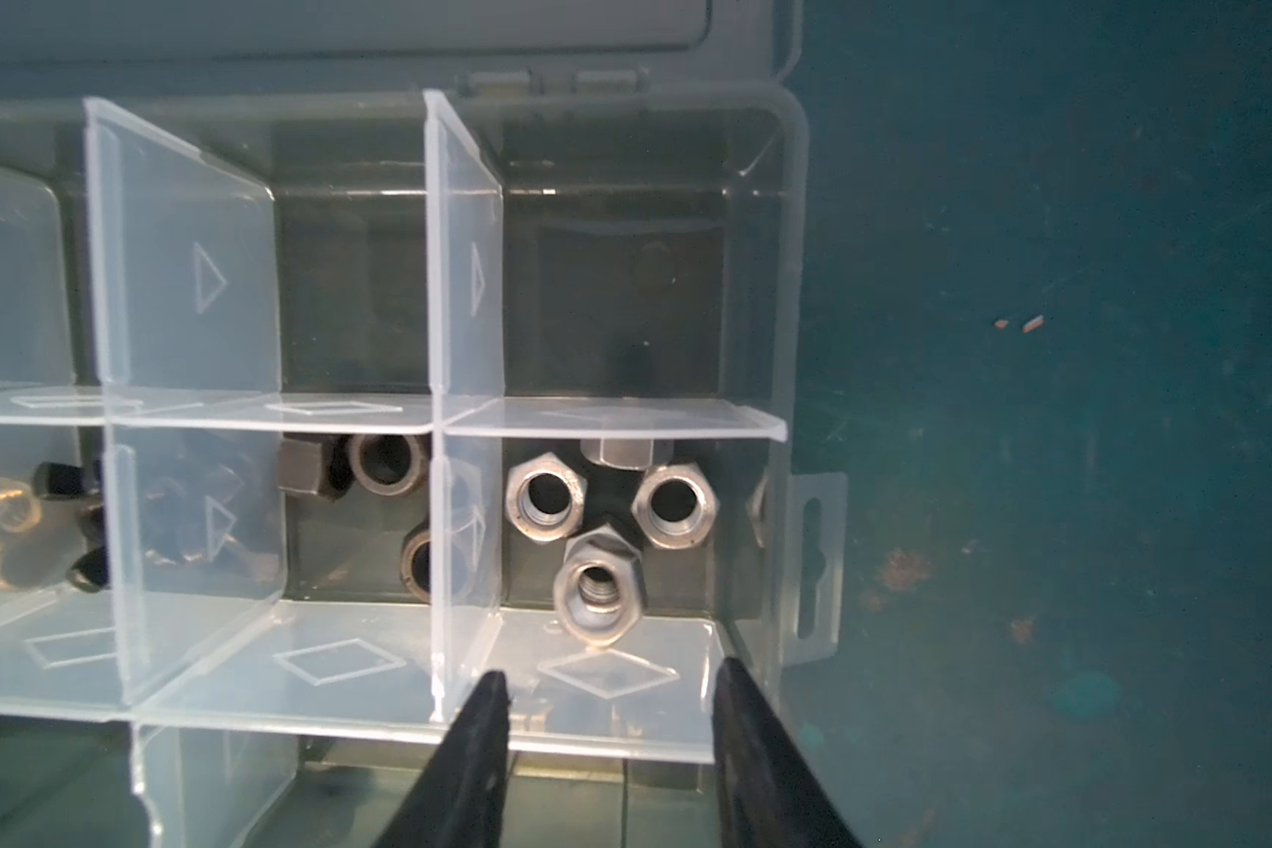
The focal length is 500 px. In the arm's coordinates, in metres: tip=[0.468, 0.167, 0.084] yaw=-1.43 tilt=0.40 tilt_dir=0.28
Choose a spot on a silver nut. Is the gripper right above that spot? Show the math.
Silver nut: pixel (598, 589)
Where the gripper would land: (614, 613)
Offset right in the picture ≈ -0.005 m
Offset up in the picture ≈ 0.004 m
Picture right, in the arm's axes = (cos(yaw), sin(yaw)) = (cos(-1.43), sin(-1.43)) = (0.140, -0.990)
Picture up, in the arm's axes = (-sin(yaw), cos(yaw)) = (0.990, 0.140)
Move = offset right × picture right + offset up × picture up = -0.005 × (0.140, -0.990) + 0.004 × (0.990, 0.140) = (0.003, 0.006) m
Target = tip + move = (0.468, 0.167) + (0.003, 0.006) = (0.471, 0.173) m
Length of the move = √(0.003² + 0.006²) = 0.007 m
Lined up (within 0.02 m)? 0.007 < 0.02, so yes
